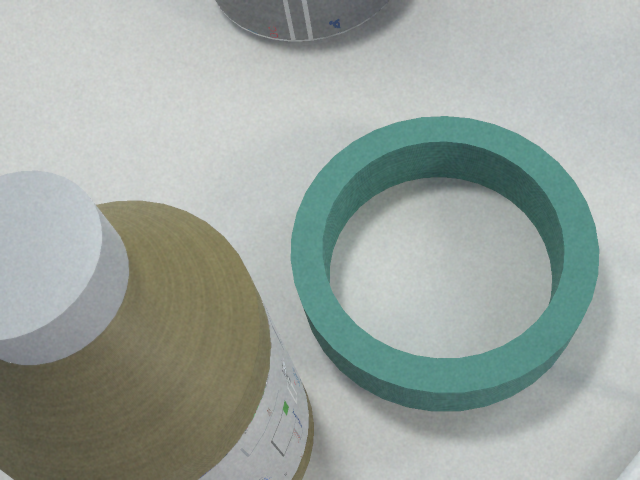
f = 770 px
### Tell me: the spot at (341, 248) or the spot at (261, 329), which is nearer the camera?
spot at (261, 329)

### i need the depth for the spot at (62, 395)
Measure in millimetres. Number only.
135

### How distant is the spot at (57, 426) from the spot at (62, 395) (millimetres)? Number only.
8

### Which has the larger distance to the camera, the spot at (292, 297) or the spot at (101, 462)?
spot at (292, 297)

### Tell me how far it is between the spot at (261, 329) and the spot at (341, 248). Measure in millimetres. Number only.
115

